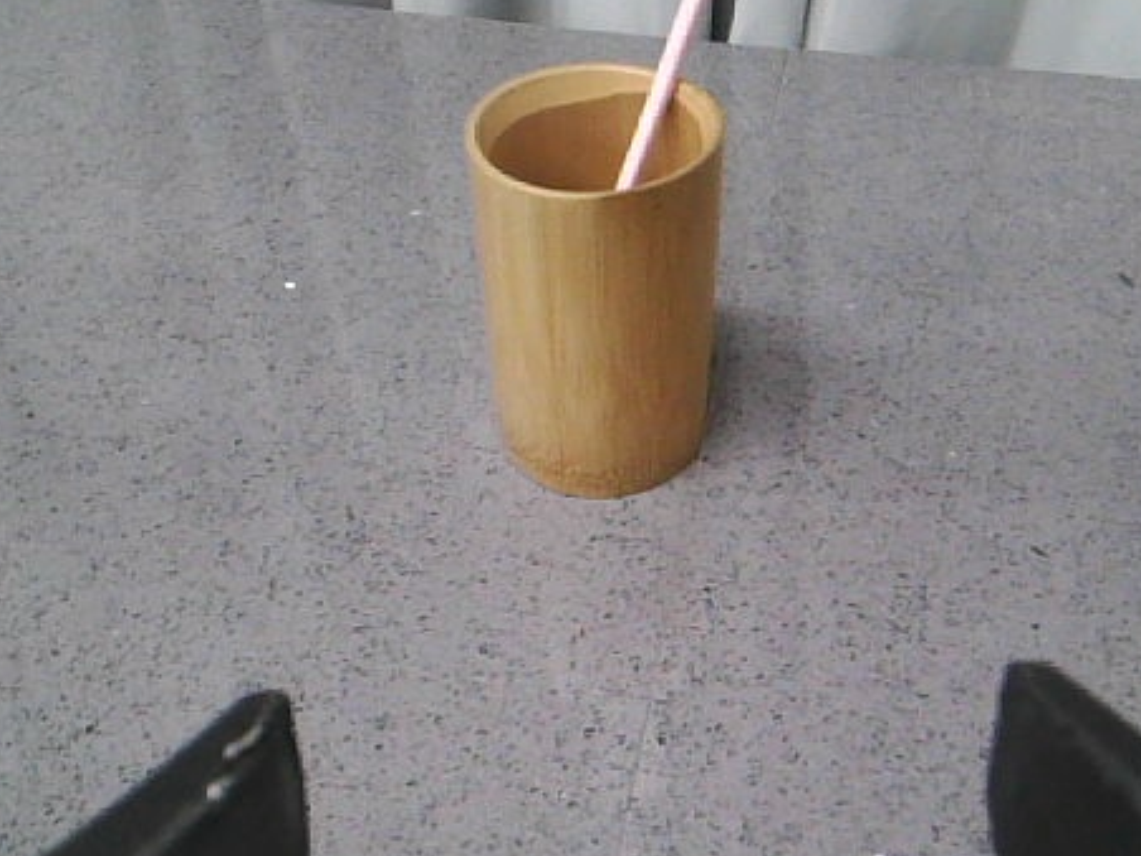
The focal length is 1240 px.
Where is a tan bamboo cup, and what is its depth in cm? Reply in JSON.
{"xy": [599, 284], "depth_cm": 37.6}
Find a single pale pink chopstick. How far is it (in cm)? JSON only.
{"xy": [695, 6], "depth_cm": 39.9}
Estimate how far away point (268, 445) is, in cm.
46.6
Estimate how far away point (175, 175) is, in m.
0.60
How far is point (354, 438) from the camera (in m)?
0.47
